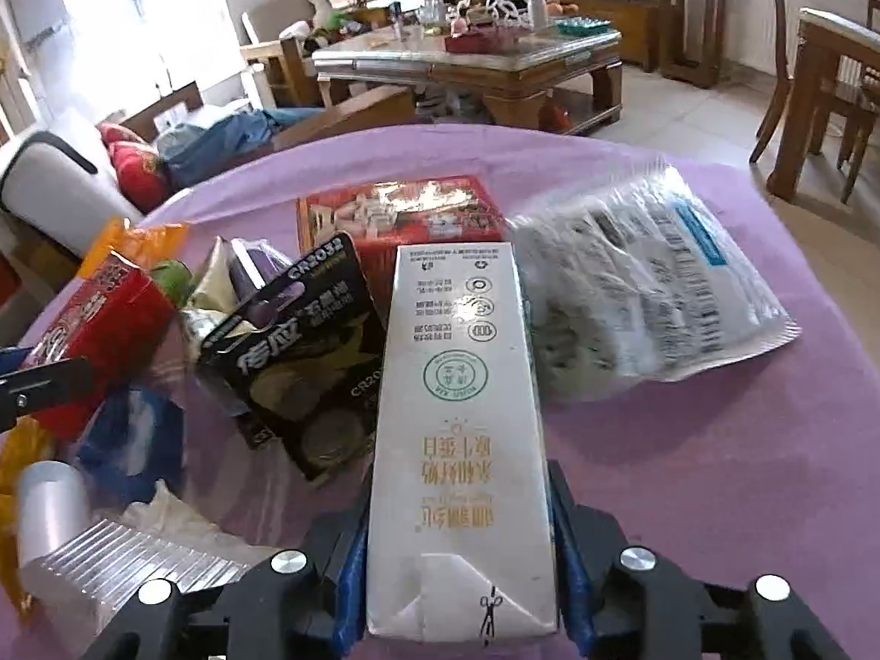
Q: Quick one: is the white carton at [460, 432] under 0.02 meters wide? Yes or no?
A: no
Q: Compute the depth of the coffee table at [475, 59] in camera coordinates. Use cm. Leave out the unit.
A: 142
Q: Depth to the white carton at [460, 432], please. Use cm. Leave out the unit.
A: 10
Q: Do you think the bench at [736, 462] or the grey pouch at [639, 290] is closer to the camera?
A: bench
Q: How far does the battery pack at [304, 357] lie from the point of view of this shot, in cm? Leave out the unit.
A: 14
